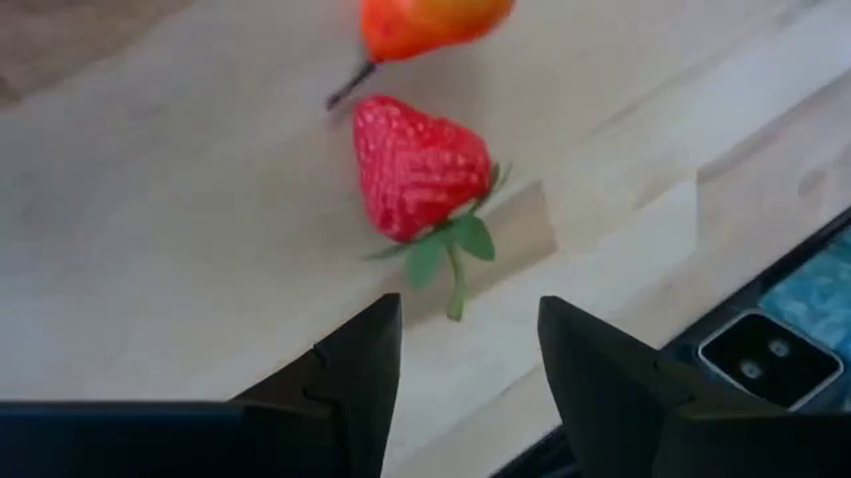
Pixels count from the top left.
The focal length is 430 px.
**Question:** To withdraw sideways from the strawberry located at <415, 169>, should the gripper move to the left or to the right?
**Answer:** Right

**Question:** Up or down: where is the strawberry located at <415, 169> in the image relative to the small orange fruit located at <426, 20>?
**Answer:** Down

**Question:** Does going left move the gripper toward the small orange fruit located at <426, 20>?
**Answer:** Yes

